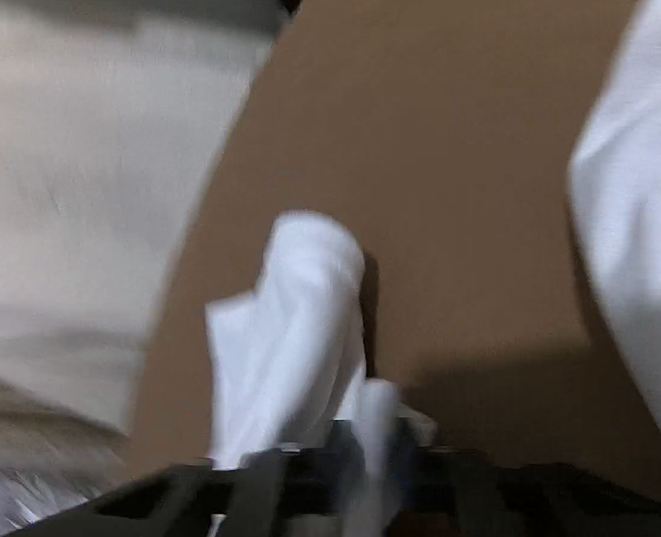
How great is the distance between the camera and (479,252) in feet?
0.47

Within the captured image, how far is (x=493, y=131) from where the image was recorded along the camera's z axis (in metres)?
0.14

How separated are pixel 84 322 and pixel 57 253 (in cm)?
11.9

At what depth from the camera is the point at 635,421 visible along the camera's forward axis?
9.0 centimetres

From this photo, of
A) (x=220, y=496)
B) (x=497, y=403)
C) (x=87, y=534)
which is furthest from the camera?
(x=497, y=403)

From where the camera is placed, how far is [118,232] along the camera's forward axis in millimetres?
612

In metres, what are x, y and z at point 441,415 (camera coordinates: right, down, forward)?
(0.037, 0.049, 0.142)

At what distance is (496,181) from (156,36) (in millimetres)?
593

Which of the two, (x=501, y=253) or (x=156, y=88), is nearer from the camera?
(x=501, y=253)

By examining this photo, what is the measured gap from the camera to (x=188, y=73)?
0.53 m

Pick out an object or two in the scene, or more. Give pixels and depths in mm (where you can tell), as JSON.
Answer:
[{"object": "cream cover", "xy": [41, 154], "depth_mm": 522}, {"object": "white garment", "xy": [305, 323]}]

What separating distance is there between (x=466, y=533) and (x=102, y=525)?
0.06m

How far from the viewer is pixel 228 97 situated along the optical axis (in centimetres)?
55.7

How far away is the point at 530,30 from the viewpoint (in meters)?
0.14

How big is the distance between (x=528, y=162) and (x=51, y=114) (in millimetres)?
609

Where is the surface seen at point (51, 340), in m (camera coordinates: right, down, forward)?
(-0.491, 0.106, 0.667)

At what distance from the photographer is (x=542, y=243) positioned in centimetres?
12.4

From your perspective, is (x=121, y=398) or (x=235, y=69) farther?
(x=121, y=398)
